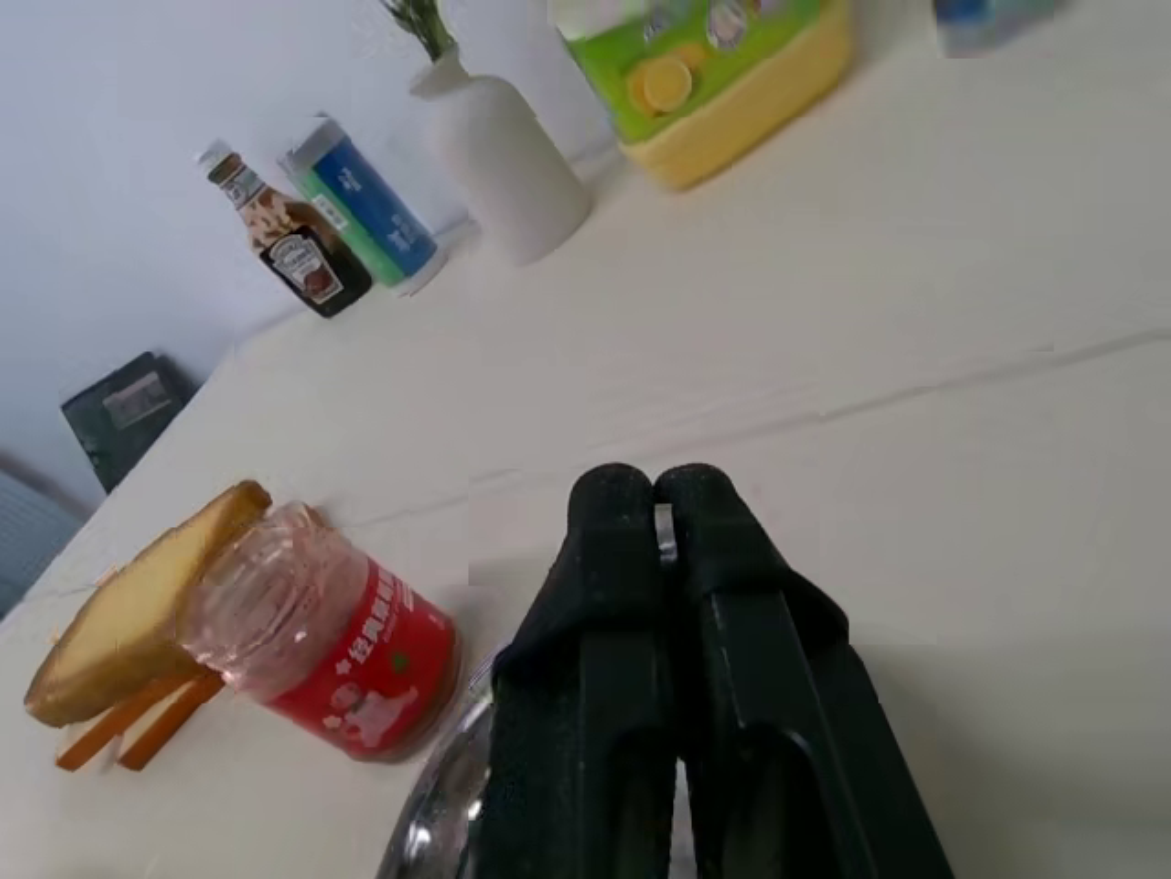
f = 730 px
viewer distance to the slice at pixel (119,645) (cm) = 34.7
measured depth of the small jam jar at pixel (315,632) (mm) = 221
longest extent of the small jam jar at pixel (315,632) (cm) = 9.4
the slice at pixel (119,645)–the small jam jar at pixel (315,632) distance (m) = 0.193
